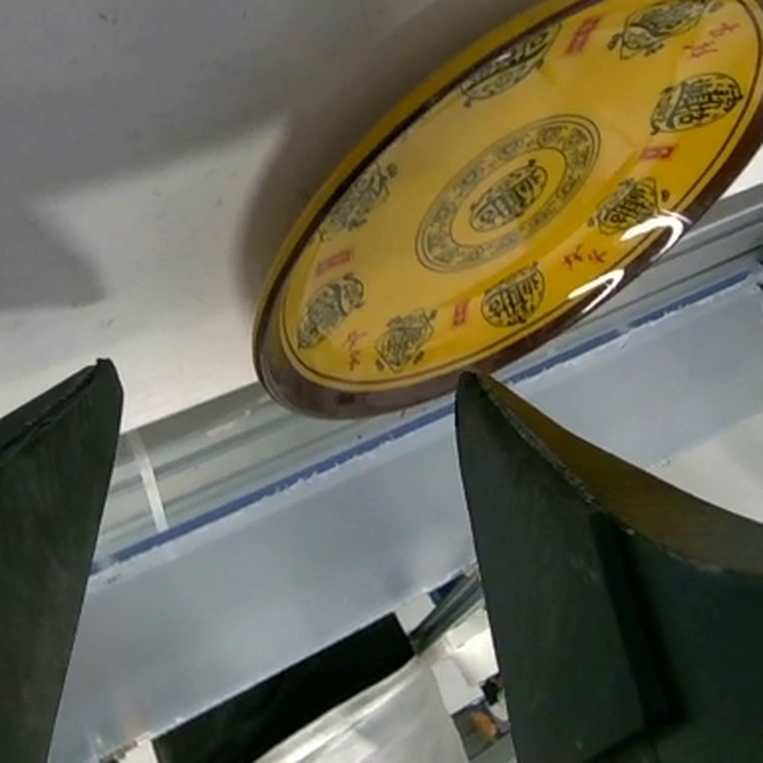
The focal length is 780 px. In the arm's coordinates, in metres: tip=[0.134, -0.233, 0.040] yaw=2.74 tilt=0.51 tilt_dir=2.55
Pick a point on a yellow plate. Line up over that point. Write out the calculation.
Yellow plate: pixel (565, 148)
Going straight down, the gripper lands at: (213, 254)
Error right in the picture ≈ 0.092 m
Error up in the picture ≈ -0.007 m (measured parallel to the ground, though from here the point appears above the landing spot)
Picture right, in the arm's axes = (cos(yaw), sin(yaw)) = (cos(2.74), sin(2.74)) = (-0.920, 0.391)
Picture up, in the arm's axes = (-sin(yaw), cos(yaw)) = (-0.391, -0.920)
Move = error right * picture right + error up * picture up = 0.092 * (-0.920, 0.391) + (-0.007) * (-0.391, -0.920) = (-0.082, 0.042) m
Target = tip + move = (0.134, -0.233) + (-0.082, 0.042) = (0.052, -0.191) m
Distance to move = sqrt((-0.082)^2 + 0.042^2) = 0.092 m
Already lined up (within 0.02 m)? 0.092 >= 0.02, so no
